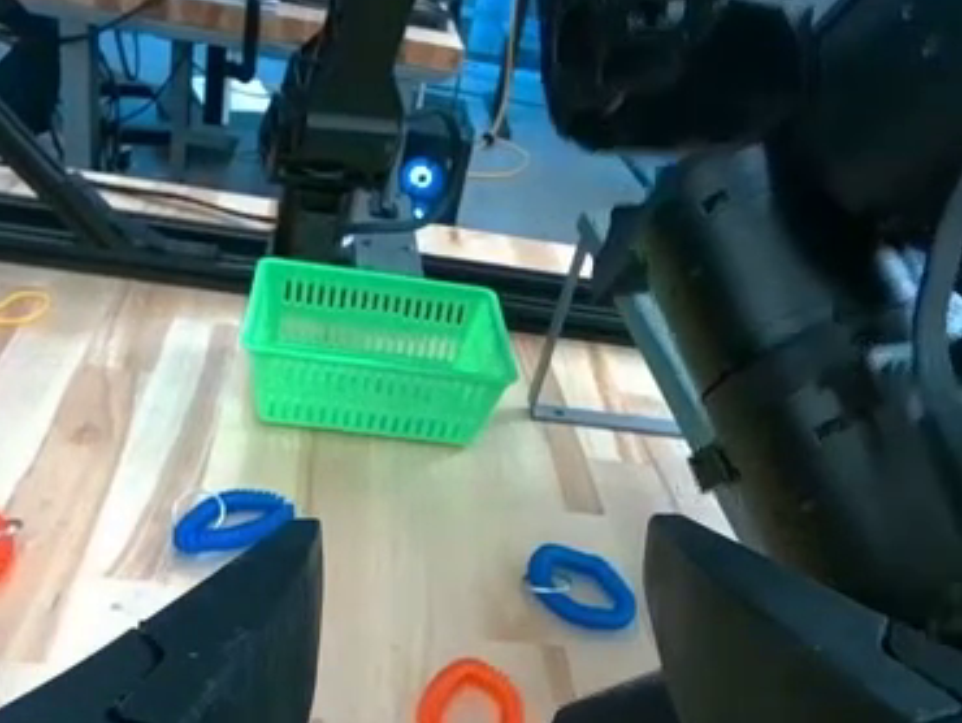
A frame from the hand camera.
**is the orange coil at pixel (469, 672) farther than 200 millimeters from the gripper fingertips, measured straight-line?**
Yes

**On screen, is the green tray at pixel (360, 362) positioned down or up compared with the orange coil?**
Up

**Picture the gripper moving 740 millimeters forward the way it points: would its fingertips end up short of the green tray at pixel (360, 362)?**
No

